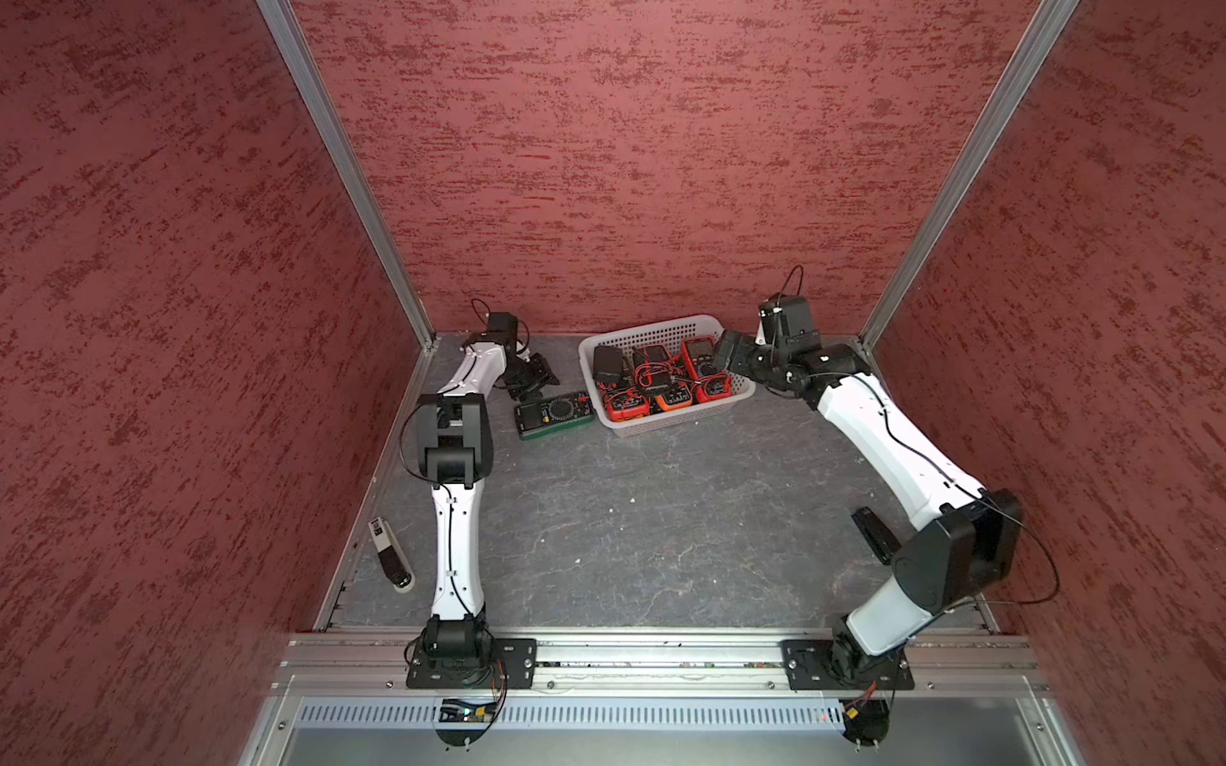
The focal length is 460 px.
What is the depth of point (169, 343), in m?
0.563
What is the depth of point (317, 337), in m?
0.837
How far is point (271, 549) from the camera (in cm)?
72.5
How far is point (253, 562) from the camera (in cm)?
69.7
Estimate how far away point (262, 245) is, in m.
0.707
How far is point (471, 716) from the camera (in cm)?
72.3
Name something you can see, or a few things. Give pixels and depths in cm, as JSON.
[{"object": "red clamp meter", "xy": [712, 380], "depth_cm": 101.7}, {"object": "black small device", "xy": [606, 363], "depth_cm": 106.1}, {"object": "small black multimeter", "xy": [653, 367], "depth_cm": 96.9}, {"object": "grey white handheld device", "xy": [400, 574], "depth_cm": 79.7}, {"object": "aluminium front rail", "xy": [565, 660], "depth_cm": 76.9}]
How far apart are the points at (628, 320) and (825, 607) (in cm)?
78.1
